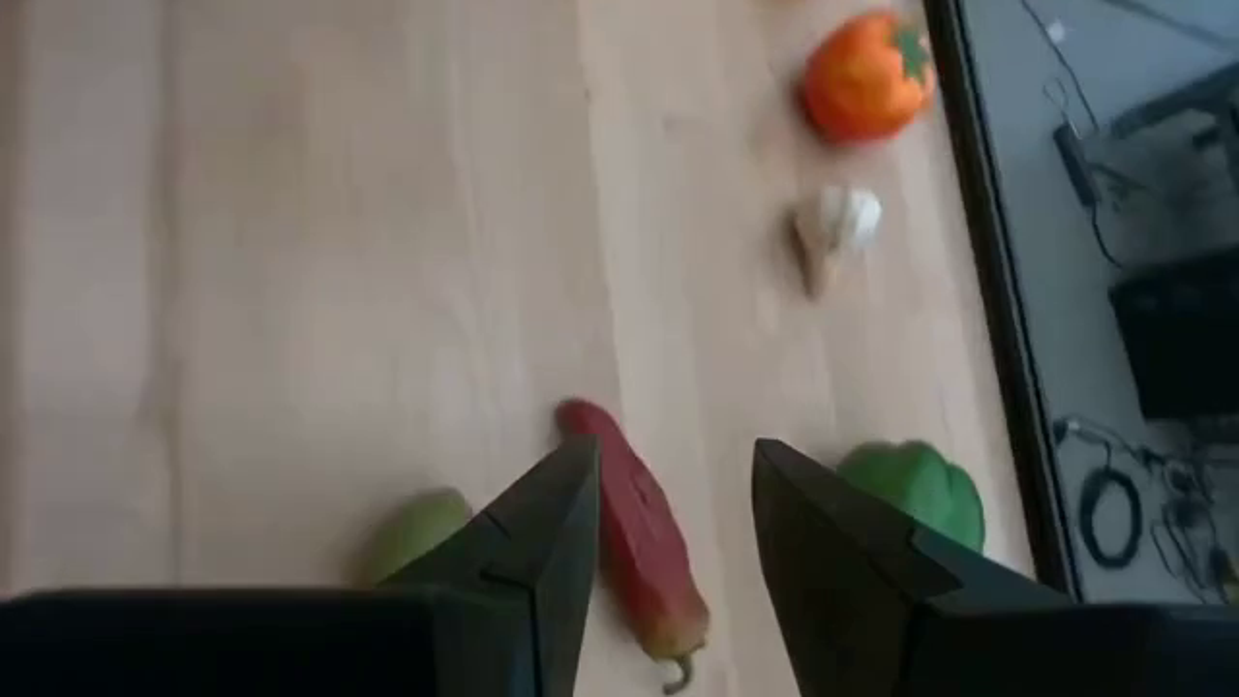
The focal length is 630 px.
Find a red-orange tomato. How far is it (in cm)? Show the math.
Pixel: (872, 80)
Opposite edges: (828, 39), (910, 121)
Size in the image = √((910 - 828)² + (121 - 39)²) = 116 px
Actual size ≈ 7.1 cm
Distance = focal length · actual size / size in the image = 630 · 7.1 / 116 = 38.6 cm
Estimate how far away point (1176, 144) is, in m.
2.48
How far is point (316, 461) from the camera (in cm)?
25.7
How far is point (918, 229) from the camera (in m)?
0.45
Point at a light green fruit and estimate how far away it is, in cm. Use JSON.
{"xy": [436, 512], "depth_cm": 24.5}
